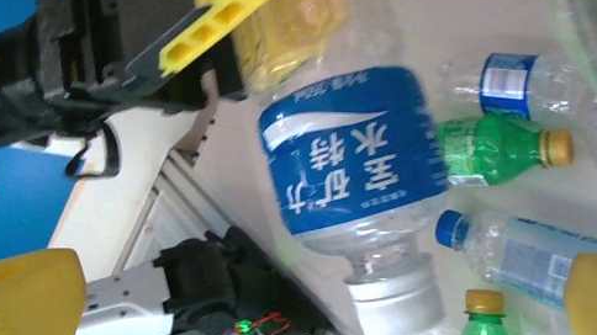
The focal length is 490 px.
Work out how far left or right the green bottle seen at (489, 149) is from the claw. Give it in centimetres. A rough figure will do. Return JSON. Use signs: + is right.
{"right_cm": 14}

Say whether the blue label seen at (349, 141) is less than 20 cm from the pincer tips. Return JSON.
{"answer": true}

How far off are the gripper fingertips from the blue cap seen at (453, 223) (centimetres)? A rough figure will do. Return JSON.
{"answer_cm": 35}

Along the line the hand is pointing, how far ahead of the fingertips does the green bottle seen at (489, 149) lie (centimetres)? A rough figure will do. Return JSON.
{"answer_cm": 27}

